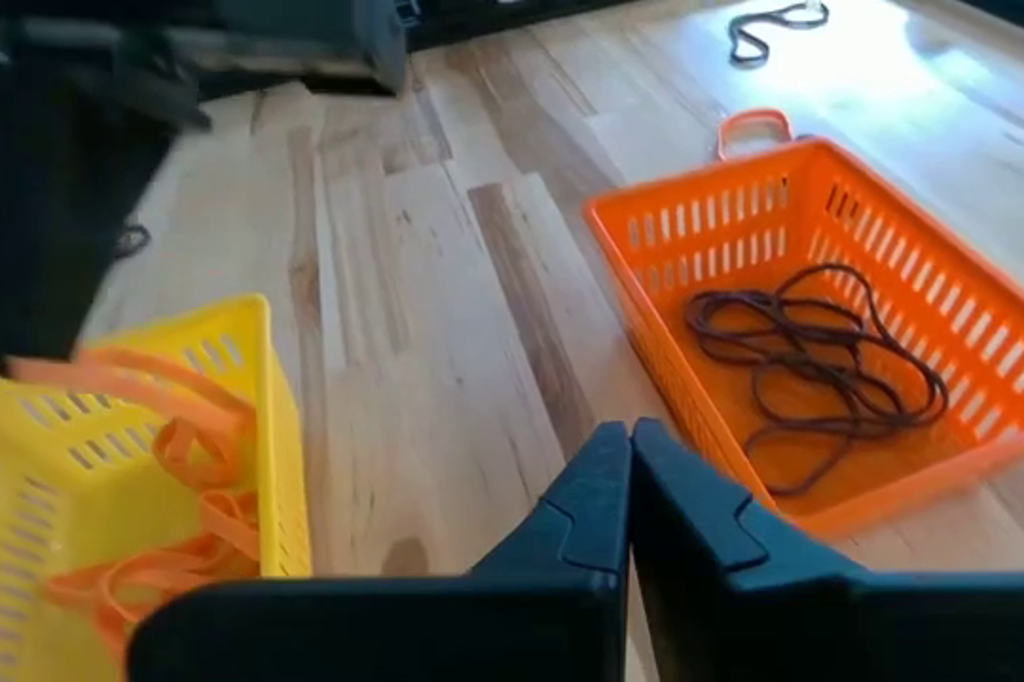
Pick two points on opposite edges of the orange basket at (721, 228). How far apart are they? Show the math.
Real size ~ 15.6 cm
Edges: (629, 187), (989, 472)
Apparent size = sqrt((989 - 629)**2 + (472 - 187)**2) = 459 px
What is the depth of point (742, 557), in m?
0.06
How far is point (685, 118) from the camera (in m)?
0.39
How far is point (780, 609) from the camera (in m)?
0.05
